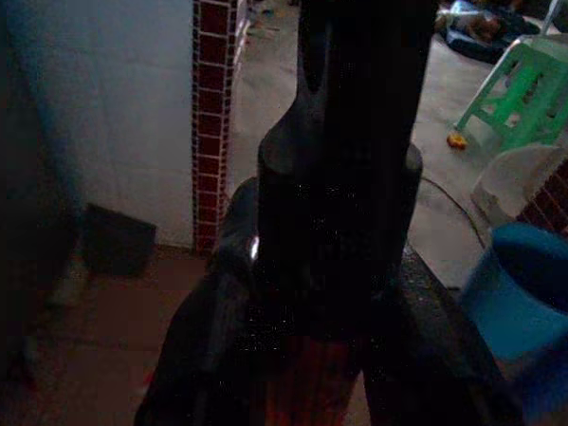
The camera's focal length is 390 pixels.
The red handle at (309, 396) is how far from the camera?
About 8.2 cm

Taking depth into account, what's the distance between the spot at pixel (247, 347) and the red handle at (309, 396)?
About 2.9 cm

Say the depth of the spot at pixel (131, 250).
About 91.8 cm

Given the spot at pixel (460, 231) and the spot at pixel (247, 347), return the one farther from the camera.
The spot at pixel (460, 231)

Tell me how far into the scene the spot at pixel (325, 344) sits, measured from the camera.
About 7.0 cm

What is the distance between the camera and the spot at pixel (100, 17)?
About 63.2 cm

